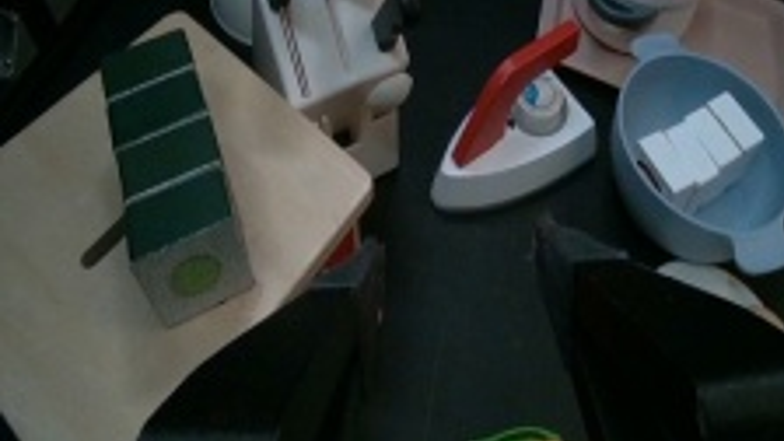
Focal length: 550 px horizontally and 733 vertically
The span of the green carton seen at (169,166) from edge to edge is 4.5 centimeters.
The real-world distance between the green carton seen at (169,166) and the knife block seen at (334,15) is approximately 13.1 centimeters.
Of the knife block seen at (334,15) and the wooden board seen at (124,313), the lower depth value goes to the wooden board.
